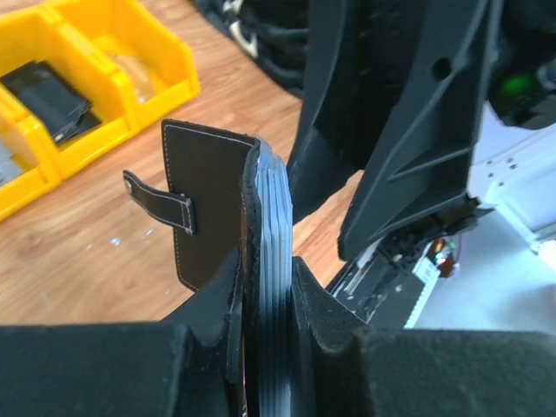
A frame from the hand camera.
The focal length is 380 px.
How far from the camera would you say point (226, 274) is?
11.4 centimeters
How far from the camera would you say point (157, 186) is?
49.5 centimeters
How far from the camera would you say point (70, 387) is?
3.1 centimeters
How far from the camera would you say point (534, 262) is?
81.0 centimeters
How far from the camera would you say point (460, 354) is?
3.3 centimeters
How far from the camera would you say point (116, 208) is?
45.6 centimeters
